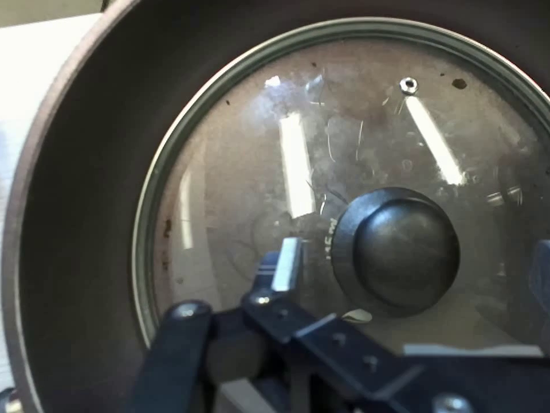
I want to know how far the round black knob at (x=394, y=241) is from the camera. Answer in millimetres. 178 millimetres
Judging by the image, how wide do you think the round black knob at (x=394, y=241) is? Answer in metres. 0.059 metres
